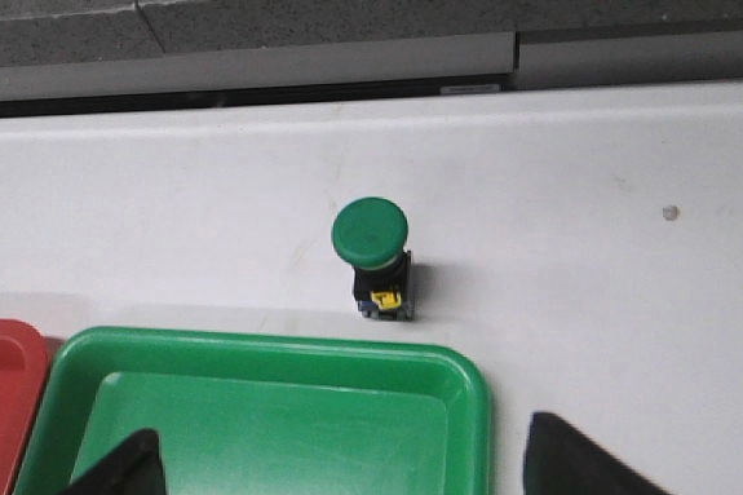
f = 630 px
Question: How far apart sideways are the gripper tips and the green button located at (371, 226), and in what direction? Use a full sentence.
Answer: The left-right offset of the green button located at (371, 226) with respect to the end effector is 0.012 m right.

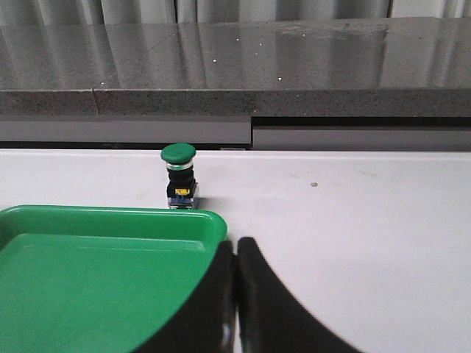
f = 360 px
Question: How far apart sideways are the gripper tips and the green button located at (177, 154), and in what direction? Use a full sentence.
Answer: The left-right offset of the green button located at (177, 154) with respect to the end effector is 0.064 m left.

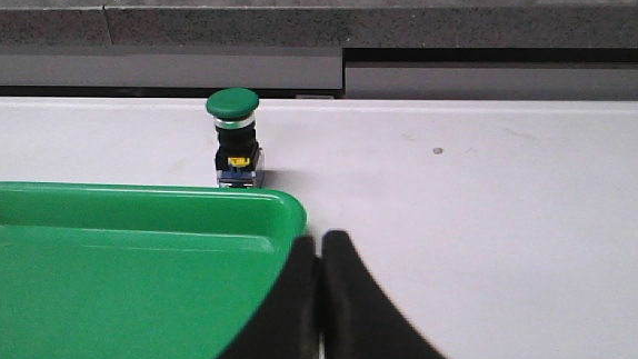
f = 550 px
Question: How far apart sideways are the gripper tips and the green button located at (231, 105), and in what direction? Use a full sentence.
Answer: The left-right offset of the green button located at (231, 105) with respect to the end effector is 0.064 m left.

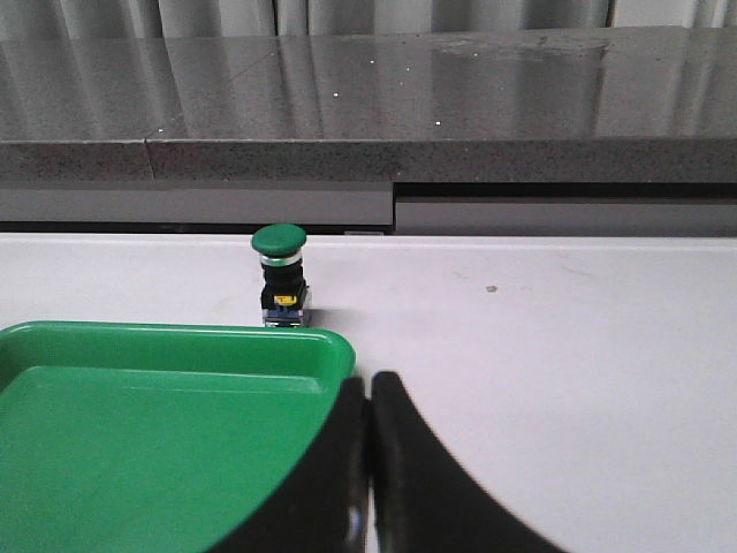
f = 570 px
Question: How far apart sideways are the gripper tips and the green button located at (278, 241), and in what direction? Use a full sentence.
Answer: The left-right offset of the green button located at (278, 241) with respect to the end effector is 0.064 m left.

